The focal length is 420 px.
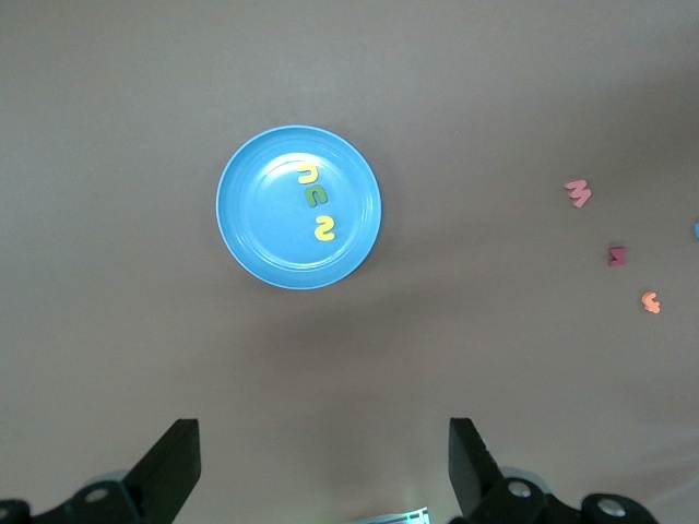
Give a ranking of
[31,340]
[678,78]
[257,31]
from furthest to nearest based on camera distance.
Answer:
[31,340] > [678,78] > [257,31]

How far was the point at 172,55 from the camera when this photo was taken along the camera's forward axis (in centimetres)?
48.3

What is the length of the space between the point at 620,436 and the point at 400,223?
47.5cm

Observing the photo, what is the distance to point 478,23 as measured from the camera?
49.2 cm

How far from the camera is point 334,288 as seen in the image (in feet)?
1.835

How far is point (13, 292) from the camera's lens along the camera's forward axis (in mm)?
538

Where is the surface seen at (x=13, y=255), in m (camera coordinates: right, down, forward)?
(-0.427, -0.014, 0.528)

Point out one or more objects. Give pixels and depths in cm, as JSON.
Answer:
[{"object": "blue plate", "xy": [262, 218], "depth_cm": 52.6}]

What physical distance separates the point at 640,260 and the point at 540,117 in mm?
243

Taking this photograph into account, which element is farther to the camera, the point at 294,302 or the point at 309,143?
the point at 294,302

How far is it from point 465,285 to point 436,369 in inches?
5.00

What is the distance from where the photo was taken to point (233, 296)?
21.83 inches

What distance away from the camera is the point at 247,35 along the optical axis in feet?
1.583

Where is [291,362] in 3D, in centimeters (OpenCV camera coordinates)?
(-8.5, 13.2, 58.1)

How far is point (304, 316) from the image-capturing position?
566 mm

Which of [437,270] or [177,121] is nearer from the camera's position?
[177,121]

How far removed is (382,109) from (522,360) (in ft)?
1.287

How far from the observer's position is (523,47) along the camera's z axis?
1.641 ft
